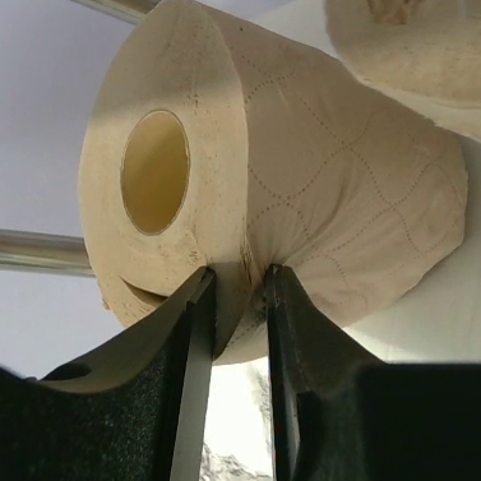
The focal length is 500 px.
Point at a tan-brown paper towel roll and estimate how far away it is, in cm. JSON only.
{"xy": [239, 156], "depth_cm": 13.1}
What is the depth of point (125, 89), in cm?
17.5
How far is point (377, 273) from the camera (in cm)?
17.2
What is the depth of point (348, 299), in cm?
17.0
